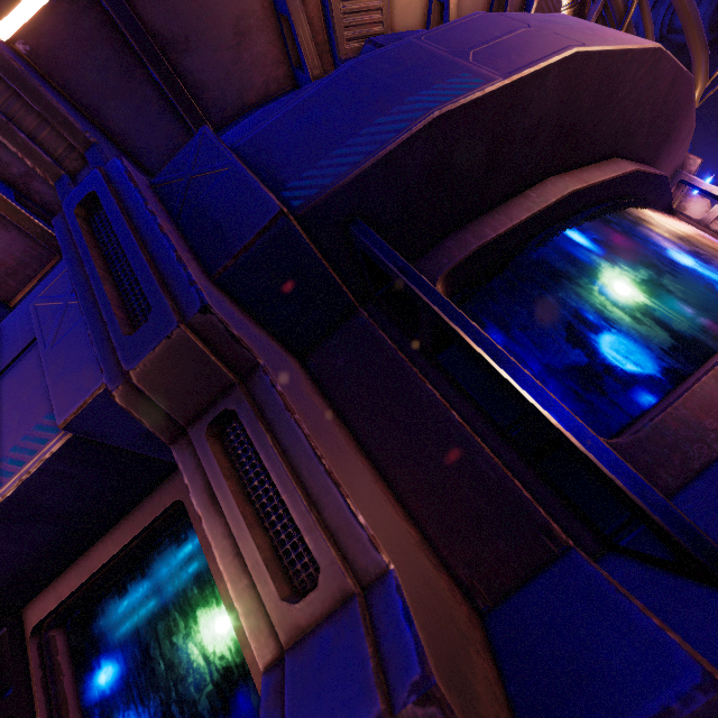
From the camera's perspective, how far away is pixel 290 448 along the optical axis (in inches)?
38.4

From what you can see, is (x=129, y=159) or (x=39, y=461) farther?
(x=129, y=159)

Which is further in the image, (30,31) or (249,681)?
(30,31)

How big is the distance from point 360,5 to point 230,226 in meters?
2.06

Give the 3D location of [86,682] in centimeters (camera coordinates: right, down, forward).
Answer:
(-149, 177, 196)

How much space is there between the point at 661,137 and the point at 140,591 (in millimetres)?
4556

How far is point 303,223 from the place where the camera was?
145 cm

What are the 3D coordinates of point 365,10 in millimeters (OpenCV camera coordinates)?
(40, -2246, 2314)

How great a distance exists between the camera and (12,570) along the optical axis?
1845mm

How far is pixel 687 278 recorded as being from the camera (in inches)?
74.8

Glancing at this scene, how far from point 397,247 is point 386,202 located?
23 centimetres

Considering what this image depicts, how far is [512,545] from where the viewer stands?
1190 millimetres

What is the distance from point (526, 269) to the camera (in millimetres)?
1988

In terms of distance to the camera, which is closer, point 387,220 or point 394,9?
point 387,220

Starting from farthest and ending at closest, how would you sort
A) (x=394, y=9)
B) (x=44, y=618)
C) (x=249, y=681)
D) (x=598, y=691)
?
(x=394, y=9), (x=44, y=618), (x=249, y=681), (x=598, y=691)

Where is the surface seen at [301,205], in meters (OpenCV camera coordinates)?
(-0.23, -0.61, 1.43)

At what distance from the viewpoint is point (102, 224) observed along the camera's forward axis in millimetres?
1437

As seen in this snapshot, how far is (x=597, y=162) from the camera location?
223cm

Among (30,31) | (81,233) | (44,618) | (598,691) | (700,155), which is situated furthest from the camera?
(700,155)

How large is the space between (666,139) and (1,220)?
456 centimetres

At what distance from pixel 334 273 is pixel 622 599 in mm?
1351

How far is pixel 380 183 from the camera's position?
151cm

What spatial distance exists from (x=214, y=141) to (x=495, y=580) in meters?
1.99
